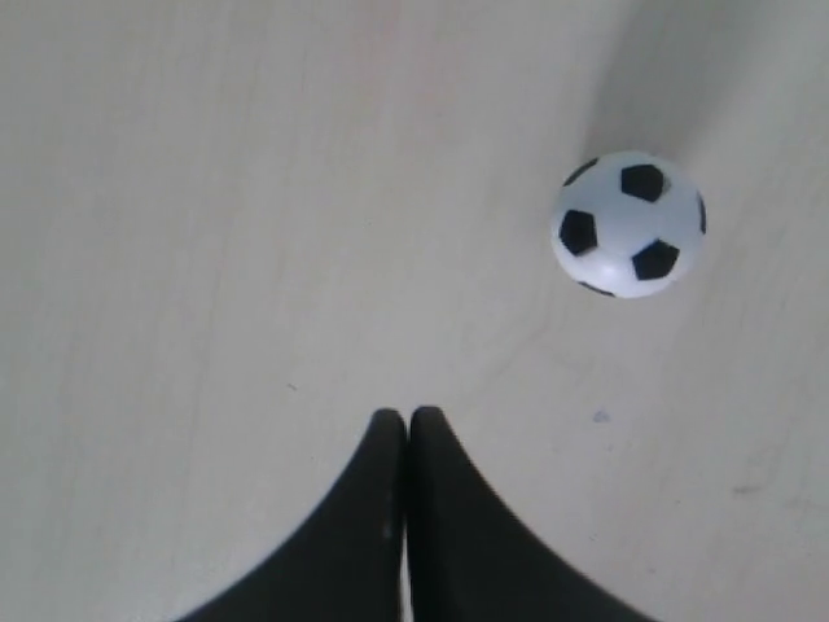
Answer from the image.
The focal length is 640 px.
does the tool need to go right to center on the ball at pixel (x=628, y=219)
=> Yes.
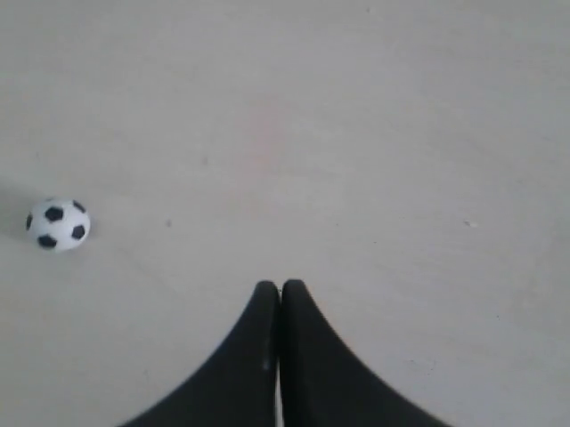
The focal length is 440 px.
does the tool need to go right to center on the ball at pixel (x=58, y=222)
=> No.
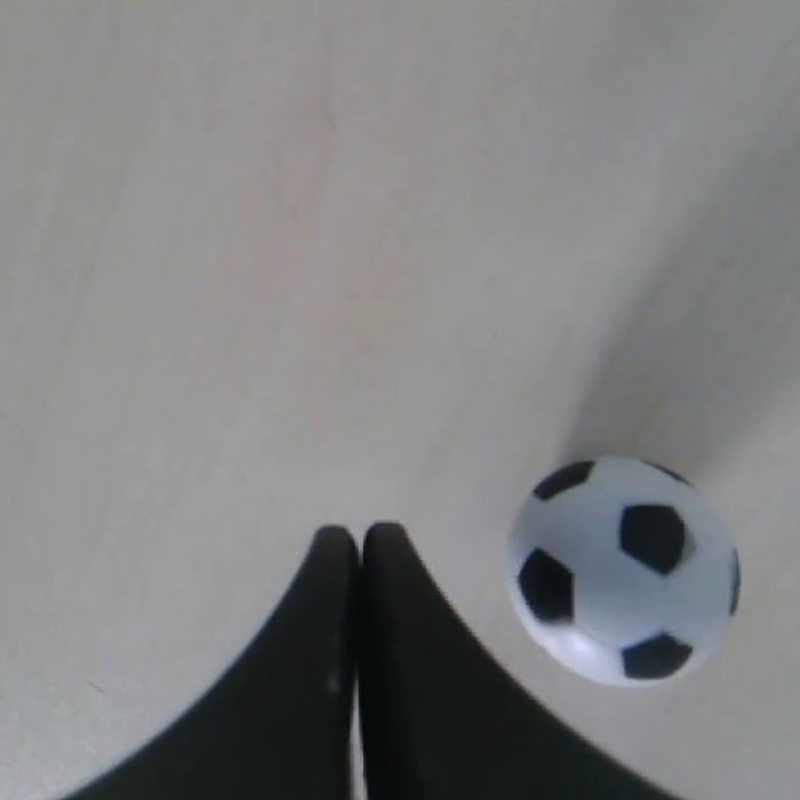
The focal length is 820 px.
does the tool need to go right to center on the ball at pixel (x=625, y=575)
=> Yes.
